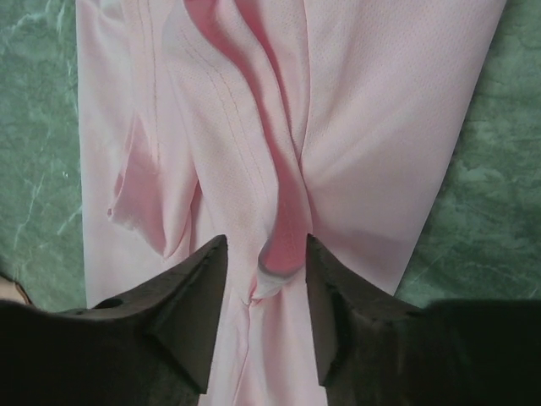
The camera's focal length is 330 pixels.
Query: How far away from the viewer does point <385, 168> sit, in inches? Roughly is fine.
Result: 6
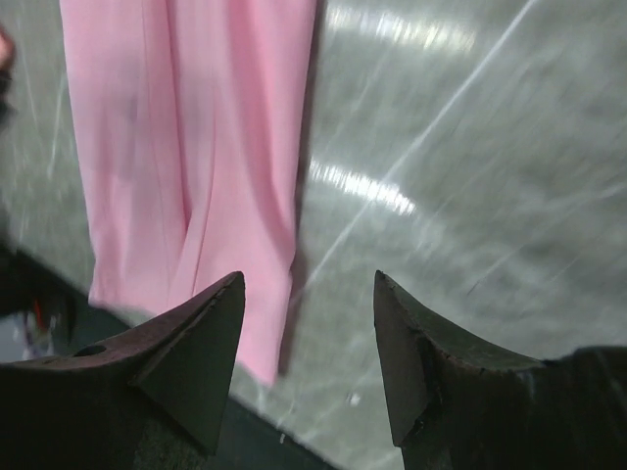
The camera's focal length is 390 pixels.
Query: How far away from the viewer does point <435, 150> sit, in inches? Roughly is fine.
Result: 8
